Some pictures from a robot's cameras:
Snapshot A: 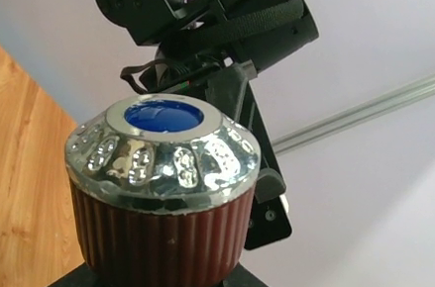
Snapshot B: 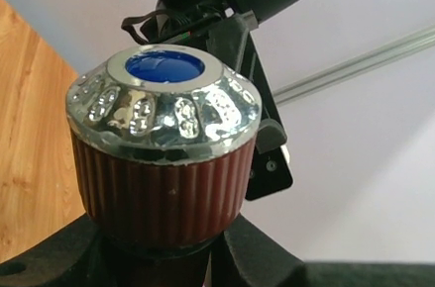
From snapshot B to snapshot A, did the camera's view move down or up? up
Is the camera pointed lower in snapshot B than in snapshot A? yes
